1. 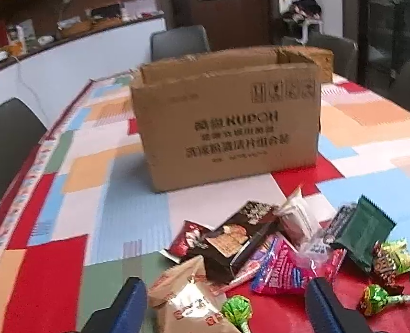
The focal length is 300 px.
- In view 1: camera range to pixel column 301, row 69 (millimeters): 326
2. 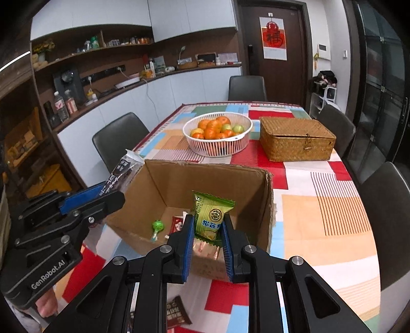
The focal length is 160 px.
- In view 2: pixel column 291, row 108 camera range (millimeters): 838
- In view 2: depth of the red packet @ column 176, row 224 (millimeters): 338
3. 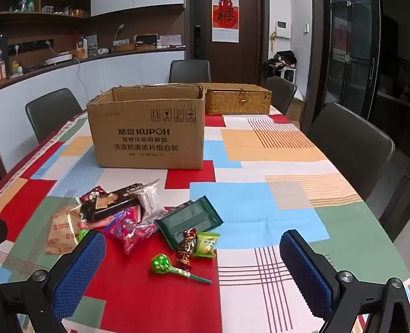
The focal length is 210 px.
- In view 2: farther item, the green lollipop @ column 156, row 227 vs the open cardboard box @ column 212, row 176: green lollipop
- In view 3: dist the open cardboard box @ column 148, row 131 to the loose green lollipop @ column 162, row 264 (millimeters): 248
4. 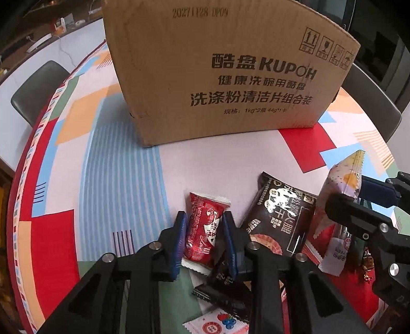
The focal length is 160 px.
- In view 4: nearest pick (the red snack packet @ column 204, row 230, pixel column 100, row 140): red snack packet @ column 204, row 230
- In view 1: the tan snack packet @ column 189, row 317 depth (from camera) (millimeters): 199
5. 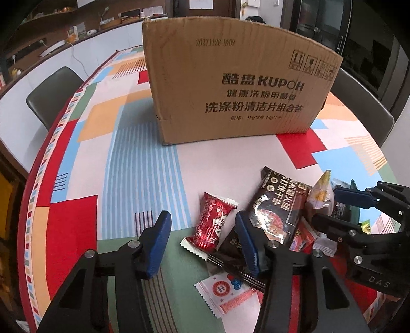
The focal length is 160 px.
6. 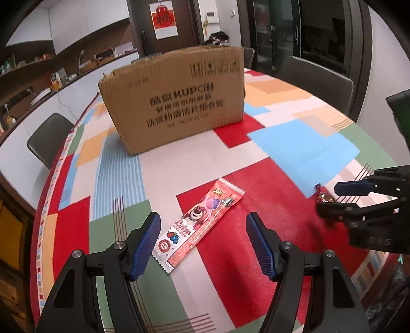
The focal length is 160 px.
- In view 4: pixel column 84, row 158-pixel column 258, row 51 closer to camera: pixel column 258, row 51
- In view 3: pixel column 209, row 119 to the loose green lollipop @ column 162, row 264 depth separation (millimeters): 483
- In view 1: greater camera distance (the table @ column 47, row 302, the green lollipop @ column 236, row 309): table
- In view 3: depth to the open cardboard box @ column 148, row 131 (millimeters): 386
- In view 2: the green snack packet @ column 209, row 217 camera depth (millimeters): 112
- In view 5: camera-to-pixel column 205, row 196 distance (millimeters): 150
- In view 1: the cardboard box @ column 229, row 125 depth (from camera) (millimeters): 356
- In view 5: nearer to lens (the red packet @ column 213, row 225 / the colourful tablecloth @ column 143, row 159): red packet
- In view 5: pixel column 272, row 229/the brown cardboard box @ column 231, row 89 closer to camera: pixel column 272, row 229
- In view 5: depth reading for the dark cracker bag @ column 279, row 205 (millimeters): 134
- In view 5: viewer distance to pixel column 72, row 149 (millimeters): 199
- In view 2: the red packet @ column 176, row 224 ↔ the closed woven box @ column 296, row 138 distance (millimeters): 404
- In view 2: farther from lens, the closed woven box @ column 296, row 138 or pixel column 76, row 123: pixel column 76, row 123
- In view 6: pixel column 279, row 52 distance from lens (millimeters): 1154
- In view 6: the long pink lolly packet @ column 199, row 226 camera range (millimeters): 163
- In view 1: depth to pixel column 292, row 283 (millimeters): 222
